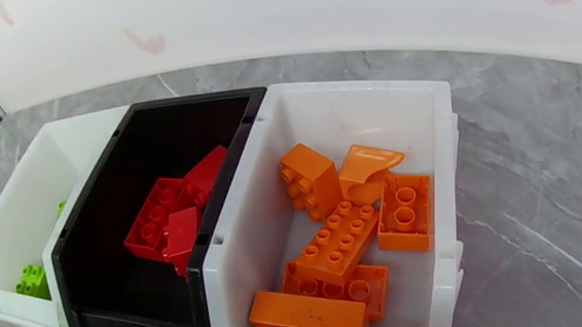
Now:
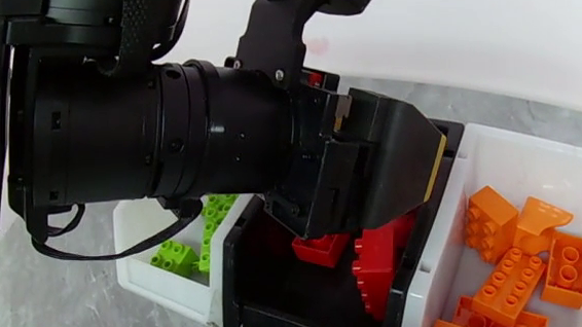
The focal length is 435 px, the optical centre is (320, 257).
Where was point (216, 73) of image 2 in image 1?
moved
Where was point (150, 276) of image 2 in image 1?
[12, 302]
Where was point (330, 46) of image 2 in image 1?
[166, 44]
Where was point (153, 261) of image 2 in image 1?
[17, 288]
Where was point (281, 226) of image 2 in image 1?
[108, 229]
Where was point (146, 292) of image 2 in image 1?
[12, 319]
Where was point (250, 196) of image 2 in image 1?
[70, 209]
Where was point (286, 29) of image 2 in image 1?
moved
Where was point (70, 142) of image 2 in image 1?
moved
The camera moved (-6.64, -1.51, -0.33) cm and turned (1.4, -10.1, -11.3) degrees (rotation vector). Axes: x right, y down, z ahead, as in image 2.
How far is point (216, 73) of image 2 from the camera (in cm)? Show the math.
In image 1: it moved, so can't triangulate
Depth ~ 15.3 cm
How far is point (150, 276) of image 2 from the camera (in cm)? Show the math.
In image 1: (12, 302)
Lens distortion: too large to triangulate
Depth ~ 32.2 cm
